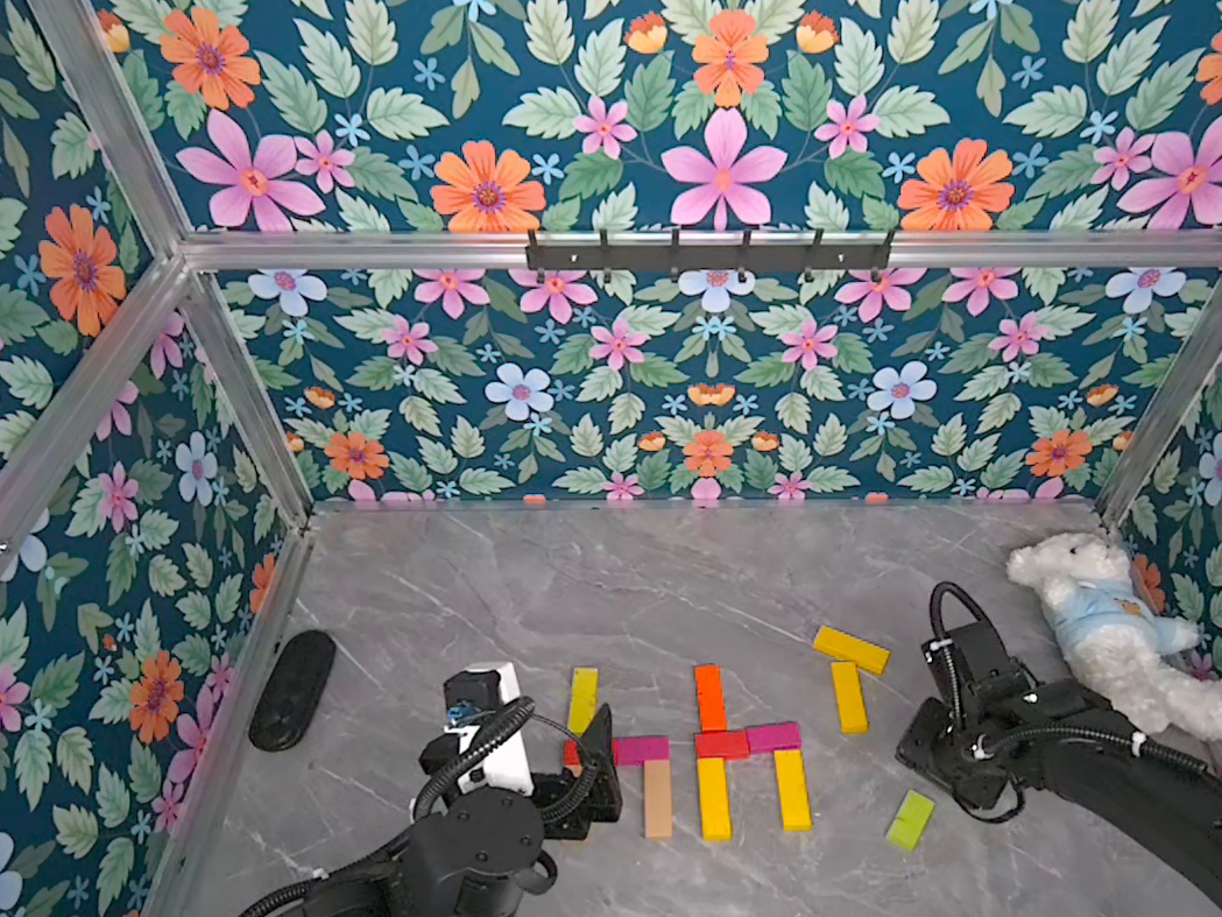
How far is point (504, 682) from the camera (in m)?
0.573
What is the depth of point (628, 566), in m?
1.158
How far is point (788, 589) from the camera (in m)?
1.136
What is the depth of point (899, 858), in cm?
90.2
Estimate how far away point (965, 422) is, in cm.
116.0
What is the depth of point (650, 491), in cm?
124.5
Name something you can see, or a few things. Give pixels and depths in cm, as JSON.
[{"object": "long yellow block", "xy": [585, 688], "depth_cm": 102.6}, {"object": "orange block", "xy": [711, 690], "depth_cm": 102.1}, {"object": "yellow block", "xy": [714, 782], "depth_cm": 94.2}, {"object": "magenta block", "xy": [771, 738], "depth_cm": 98.2}, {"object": "natural wood block", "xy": [659, 775], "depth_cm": 95.4}, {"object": "black oval remote", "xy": [294, 692], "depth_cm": 99.7}]
